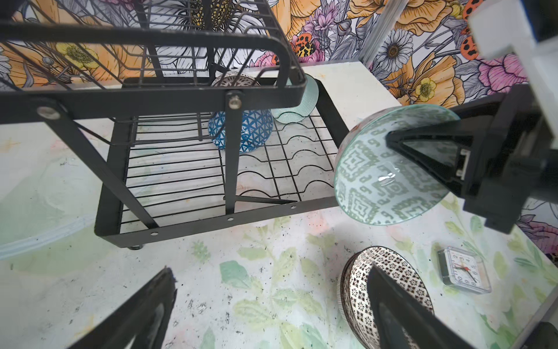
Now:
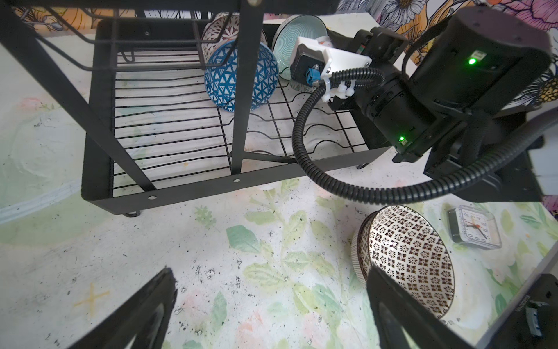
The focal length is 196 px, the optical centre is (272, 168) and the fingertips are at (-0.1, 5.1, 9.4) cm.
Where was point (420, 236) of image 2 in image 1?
[404, 278]
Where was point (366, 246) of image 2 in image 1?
[347, 287]
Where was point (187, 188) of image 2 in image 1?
[185, 226]
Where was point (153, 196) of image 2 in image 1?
[155, 232]
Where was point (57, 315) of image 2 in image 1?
[58, 343]
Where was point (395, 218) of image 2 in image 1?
[379, 259]
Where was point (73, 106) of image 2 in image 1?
[94, 163]
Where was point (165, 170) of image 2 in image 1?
[168, 206]
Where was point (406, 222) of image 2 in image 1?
[390, 263]
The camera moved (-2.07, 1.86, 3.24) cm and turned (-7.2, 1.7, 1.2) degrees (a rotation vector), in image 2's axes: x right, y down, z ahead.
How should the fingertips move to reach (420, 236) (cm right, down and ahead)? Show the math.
Match in image 1: (404, 278)
Lens distortion: small
Corrected for the turn = (404, 278) rotated by (7.2, -1.7, -1.2) degrees = (390, 243)
Disparity in x = 390 - 420 = -30 px
Pixels from centre = 390 - 272 = 118 px
Depth = (focal length · move right - pixels from centre · move ahead) / disparity = (196 · (-2.07) - 118 · 3.24) / (-30) = (-405.72 - 382.32) / (-30) = -788.04 / (-30) = 26.3 cm
Right of the camera ≈ 20.0 cm
Down from the camera ≈ 8.6 cm
Offset = (right, down, depth) - fingertips = (20.0, 8.6, 26.3) - (-0.1, 5.1, 9.4) = (20.1, 3.5, 16.9) cm
Between the fingers? no
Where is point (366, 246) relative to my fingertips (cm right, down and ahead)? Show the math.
Match in image 1: (347, 287)
Lens distortion: small
Corrected for the turn = (347, 287) rotated by (7.2, -1.7, -1.2) degrees = (338, 253)
Disparity in x = 338 - 366 = -28 px
Pixels from centre = 338 - 272 = 66 px
Depth = (focal length · move right - pixels from centre · move ahead) / disparity = (196 · (-2.07) - 66 · 3.24) / (-28) = (-405.72 - 213.84) / (-28) = -619.56 / (-28) = 22.1 cm
Right of the camera ≈ 10.7 cm
Down from the camera ≈ 8.3 cm
Offset = (right, down, depth) - fingertips = (10.7, 8.3, 22.1) - (-0.1, 5.1, 9.4) = (10.8, 3.2, 12.7) cm
Between the fingers? no
